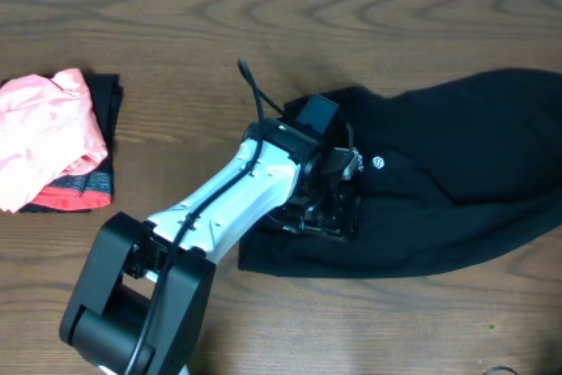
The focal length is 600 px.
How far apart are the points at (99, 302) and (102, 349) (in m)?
0.038
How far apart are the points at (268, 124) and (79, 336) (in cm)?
28.0
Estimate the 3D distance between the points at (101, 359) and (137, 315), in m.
0.045
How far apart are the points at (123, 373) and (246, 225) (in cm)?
16.4
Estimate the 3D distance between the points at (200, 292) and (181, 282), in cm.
1.7
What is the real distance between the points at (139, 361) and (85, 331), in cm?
5.0
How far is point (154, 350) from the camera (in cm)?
45.9
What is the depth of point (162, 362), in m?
0.453
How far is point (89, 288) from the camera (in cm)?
46.3
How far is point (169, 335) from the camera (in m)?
0.450
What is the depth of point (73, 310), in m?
0.468
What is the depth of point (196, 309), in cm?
46.4
